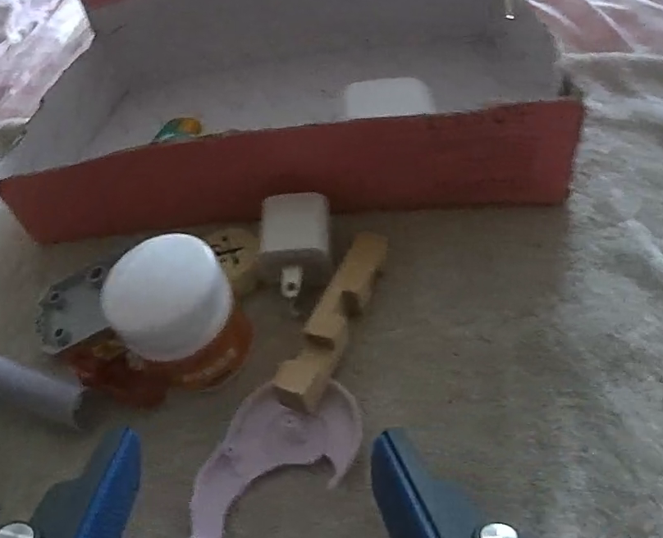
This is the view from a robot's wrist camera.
the white-capped orange bottle at (175, 314) observed depth (centimeters): 14.2
the white charger at (294, 239)/the pink shard at (275, 453) farther from lens: white charger
depth reading for the white case at (389, 98) (centimeters): 21.2
foreground pick, the lilac cylinder at (27, 392) vs the red cardboard box at (313, 175): lilac cylinder
pixel (660, 433) depth (centimeters): 13.3
pixel (293, 304) distance to camera (centimeters): 18.7
